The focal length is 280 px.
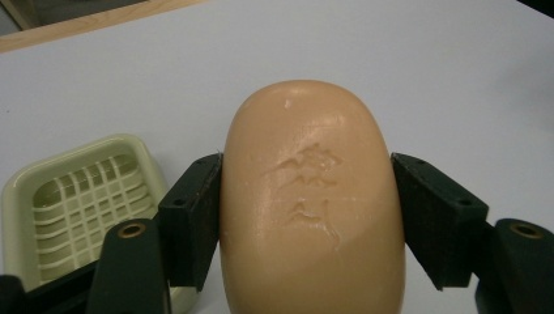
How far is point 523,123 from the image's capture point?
0.855ft

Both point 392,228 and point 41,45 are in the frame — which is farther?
point 41,45

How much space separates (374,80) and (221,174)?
0.243m

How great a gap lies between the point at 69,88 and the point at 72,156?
11.4cm

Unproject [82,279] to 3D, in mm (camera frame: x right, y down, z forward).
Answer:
(-42, 27, 62)

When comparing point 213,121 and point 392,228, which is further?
point 213,121

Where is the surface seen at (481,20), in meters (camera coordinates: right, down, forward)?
(0.267, -0.176, 0.363)

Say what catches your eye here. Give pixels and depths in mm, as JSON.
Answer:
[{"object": "soap dish", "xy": [79, 196], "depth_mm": 184}]

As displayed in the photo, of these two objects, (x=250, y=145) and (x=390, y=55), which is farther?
(x=390, y=55)

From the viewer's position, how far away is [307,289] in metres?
0.069

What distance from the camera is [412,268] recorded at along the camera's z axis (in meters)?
0.181

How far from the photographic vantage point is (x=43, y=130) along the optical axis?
232mm

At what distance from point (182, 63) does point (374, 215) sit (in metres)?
0.266

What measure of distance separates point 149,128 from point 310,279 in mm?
210

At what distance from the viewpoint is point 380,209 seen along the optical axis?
79 millimetres

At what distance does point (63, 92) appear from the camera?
256 millimetres

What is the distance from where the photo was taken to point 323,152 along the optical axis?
3.20 inches

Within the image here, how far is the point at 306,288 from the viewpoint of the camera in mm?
69
